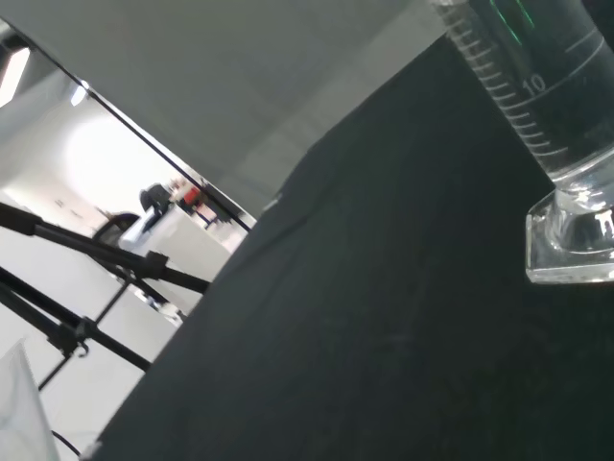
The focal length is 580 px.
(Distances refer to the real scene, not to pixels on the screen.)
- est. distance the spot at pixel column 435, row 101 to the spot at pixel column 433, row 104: 0.3 cm.
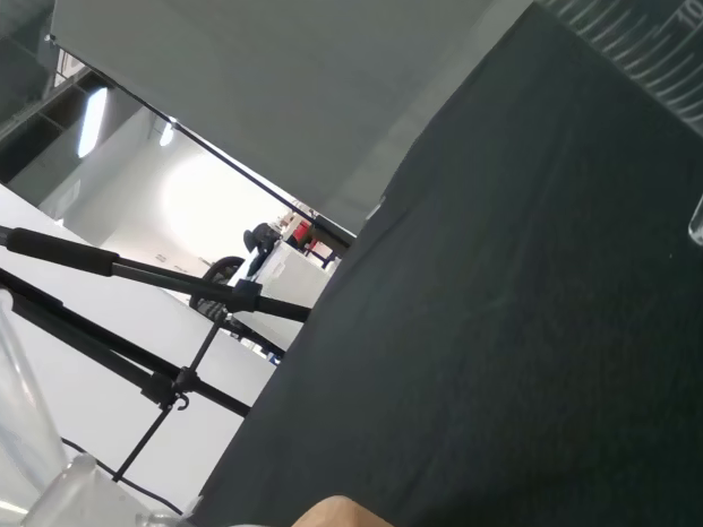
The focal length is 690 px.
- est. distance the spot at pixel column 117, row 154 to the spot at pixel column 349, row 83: 630.9 cm.
